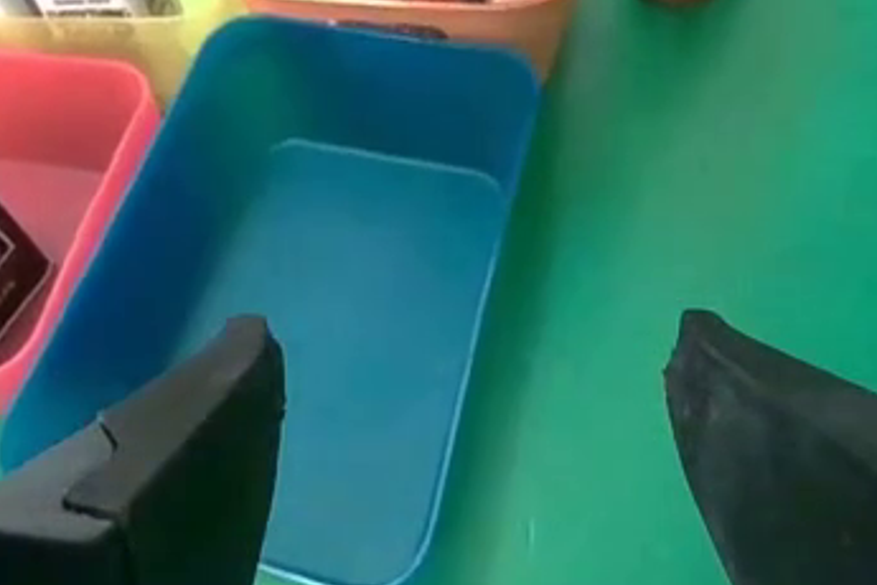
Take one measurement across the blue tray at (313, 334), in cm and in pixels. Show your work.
Real span ≈ 13.9 cm
Edge pixels: (103, 242), (475, 335)
Span in pixels = √((475 − 103)² + (335 − 242)²) = 383 px
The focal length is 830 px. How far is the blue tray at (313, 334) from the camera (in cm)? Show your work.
Depth = focal length × real span / span in pixels = 830 × 13.9 / 383 = 30.1 cm
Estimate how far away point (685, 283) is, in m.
0.316
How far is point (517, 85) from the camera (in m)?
0.307
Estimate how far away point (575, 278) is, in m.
0.322
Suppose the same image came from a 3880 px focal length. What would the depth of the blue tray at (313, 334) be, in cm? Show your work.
Depth = focal length × real span / span in pixels = 3880 × 13.9 / 383 = 140.8 cm
